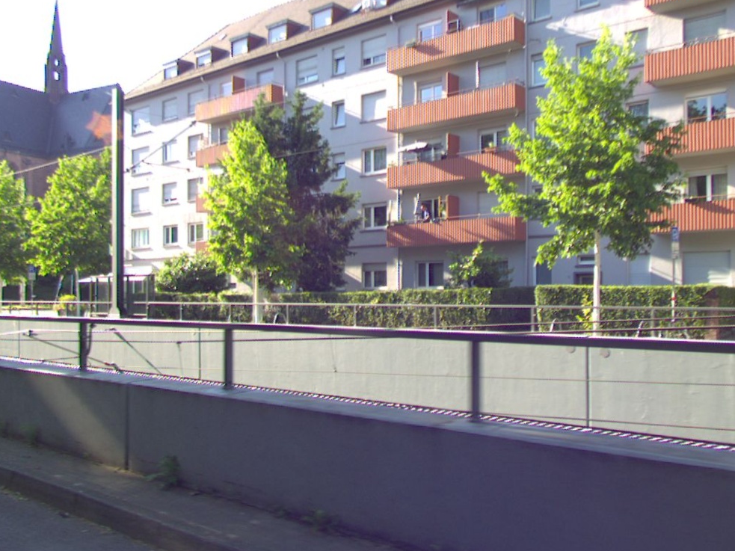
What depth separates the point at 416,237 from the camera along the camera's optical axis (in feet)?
119

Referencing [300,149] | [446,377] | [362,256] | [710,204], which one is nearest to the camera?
[446,377]

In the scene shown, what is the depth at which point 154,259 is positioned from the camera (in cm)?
5281

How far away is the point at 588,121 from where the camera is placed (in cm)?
1976

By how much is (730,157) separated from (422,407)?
20.1 meters

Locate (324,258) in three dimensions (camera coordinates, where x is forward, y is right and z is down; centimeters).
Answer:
(3653, -213, -81)

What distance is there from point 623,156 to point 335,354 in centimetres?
982

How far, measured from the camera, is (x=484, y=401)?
12.8 meters

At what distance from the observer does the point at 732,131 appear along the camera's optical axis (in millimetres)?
26860

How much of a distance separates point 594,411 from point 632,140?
13238 mm

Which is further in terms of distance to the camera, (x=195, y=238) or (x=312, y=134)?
(x=195, y=238)

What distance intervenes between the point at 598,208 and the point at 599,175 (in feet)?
5.22

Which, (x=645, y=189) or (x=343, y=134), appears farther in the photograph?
(x=343, y=134)

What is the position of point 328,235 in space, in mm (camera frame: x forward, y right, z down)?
(37922, -1968, -1956)

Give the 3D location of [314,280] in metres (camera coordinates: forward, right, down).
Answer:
(36.04, -2.58, 0.26)

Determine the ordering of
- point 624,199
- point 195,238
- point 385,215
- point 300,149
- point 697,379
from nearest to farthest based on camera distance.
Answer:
point 697,379, point 624,199, point 300,149, point 385,215, point 195,238

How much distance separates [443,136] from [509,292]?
1075 cm

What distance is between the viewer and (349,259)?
40431mm

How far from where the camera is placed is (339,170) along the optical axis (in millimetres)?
36307

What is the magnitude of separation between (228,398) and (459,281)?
46.9 ft

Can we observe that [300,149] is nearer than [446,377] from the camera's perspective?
No

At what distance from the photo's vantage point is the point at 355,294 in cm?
3239

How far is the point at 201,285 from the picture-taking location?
4306cm
